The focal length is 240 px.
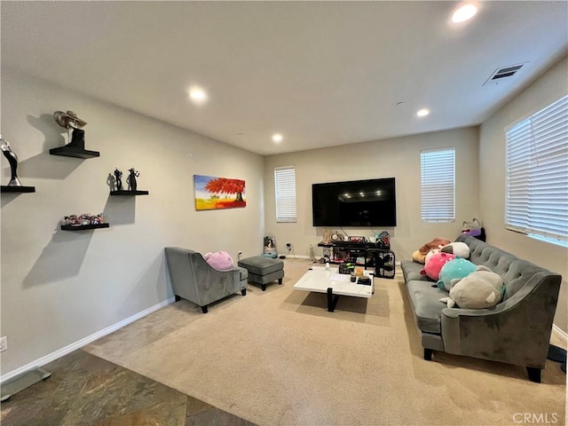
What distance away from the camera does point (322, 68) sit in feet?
7.30

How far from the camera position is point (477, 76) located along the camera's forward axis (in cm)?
247

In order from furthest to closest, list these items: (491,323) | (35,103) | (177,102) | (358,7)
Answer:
(177,102), (35,103), (491,323), (358,7)

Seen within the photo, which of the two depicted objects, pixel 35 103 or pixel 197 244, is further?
pixel 197 244

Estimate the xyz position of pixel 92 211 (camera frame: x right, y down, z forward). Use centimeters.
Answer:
(-212, -1, 262)

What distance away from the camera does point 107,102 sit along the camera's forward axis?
9.07ft

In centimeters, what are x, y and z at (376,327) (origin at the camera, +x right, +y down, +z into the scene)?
(104, 129, 266)

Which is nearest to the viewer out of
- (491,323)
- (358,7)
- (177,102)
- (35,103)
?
(358,7)

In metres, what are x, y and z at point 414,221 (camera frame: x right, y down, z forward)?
(2.63, 0.17, 4.75)

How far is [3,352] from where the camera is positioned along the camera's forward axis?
200 centimetres

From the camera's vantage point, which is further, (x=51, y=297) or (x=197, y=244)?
(x=197, y=244)

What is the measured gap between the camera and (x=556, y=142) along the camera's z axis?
2.35m

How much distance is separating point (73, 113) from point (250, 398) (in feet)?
10.2

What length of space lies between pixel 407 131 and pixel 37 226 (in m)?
5.34

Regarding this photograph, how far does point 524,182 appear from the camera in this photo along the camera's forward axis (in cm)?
290

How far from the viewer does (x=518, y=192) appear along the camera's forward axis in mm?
3018

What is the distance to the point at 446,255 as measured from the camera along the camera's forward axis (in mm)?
3074

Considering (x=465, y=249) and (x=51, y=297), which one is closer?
(x=51, y=297)

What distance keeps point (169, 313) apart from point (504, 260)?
3.86 metres

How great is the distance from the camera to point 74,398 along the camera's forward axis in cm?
181

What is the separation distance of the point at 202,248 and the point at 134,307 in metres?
1.35

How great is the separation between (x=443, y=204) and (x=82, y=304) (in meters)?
5.72

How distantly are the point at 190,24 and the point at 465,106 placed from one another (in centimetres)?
355
